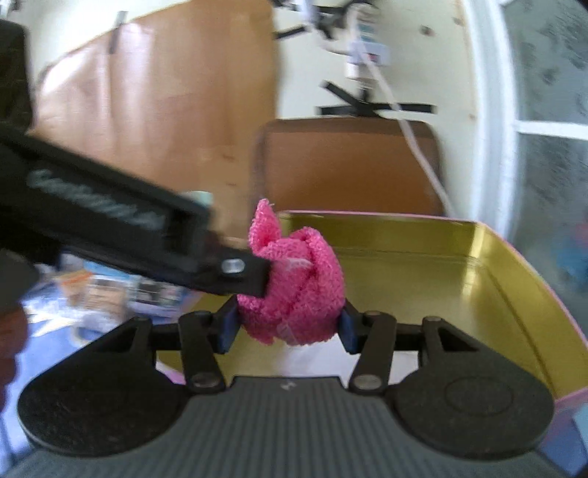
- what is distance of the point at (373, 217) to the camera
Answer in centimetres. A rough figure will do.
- 37cm
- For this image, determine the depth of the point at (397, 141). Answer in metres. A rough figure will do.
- 0.44m
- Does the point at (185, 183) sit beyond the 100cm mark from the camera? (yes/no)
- no
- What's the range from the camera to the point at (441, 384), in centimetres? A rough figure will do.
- 5cm
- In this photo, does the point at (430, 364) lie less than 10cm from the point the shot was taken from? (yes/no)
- yes
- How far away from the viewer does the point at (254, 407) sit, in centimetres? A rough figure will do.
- 5cm
